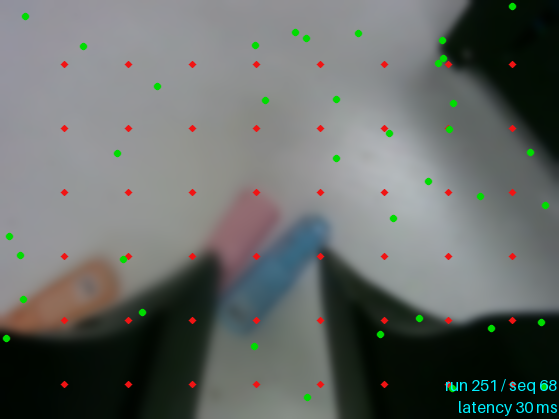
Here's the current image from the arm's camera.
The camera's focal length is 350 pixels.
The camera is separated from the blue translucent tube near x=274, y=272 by 19.6 cm.
